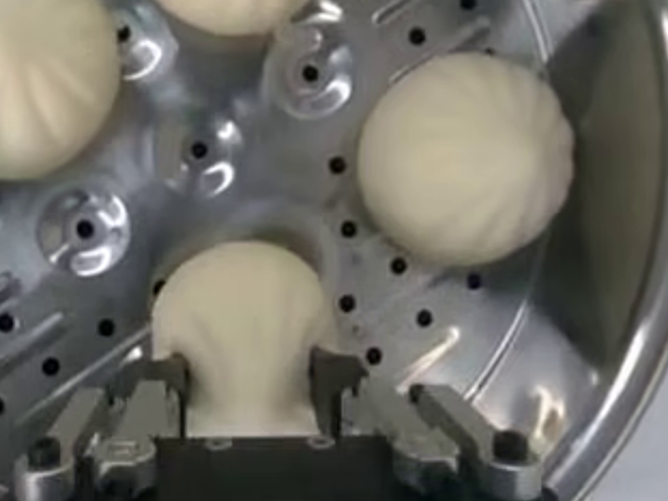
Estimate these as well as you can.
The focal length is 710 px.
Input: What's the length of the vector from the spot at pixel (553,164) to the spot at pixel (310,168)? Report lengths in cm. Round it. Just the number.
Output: 8
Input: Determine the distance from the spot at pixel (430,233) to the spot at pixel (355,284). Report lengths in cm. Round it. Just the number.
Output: 4
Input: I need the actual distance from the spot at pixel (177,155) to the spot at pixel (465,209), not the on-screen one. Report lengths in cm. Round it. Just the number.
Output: 10
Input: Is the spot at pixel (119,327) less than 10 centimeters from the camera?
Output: No
